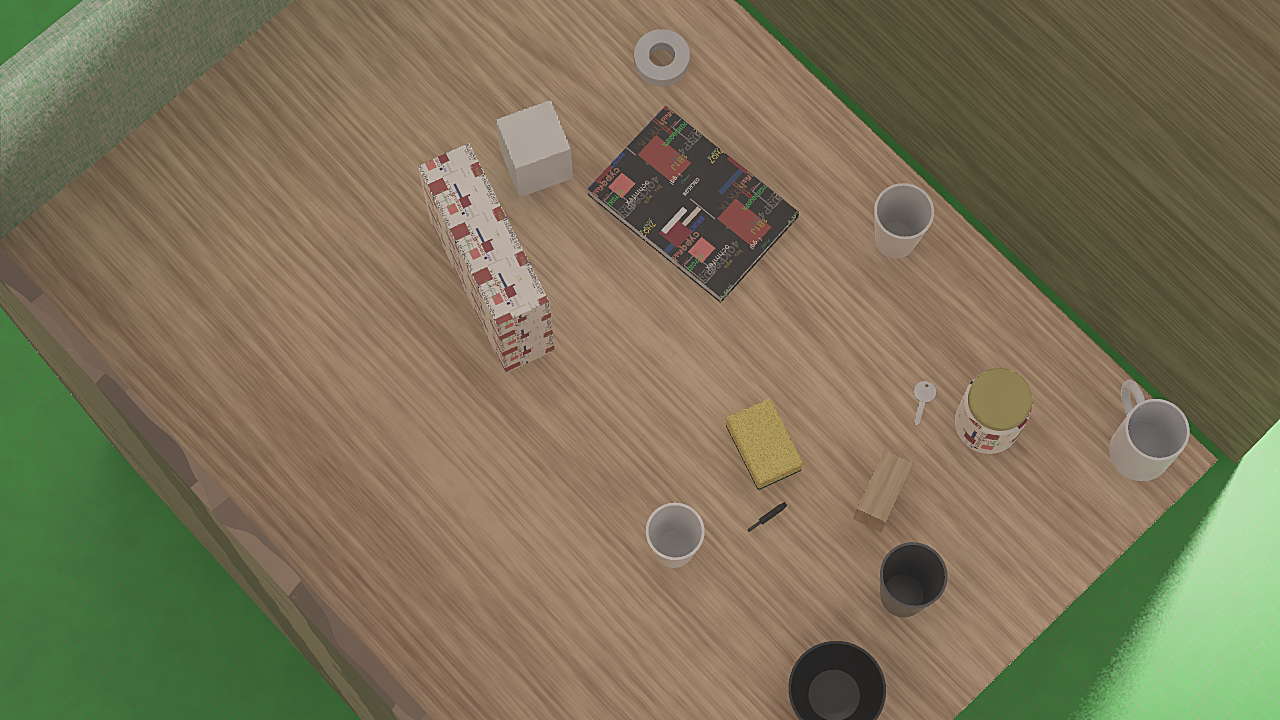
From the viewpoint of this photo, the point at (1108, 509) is 2.6 m away.
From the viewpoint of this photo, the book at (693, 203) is 2.7 m away.
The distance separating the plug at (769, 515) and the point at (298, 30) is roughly 0.8 m.
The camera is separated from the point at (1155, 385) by 3.5 m.
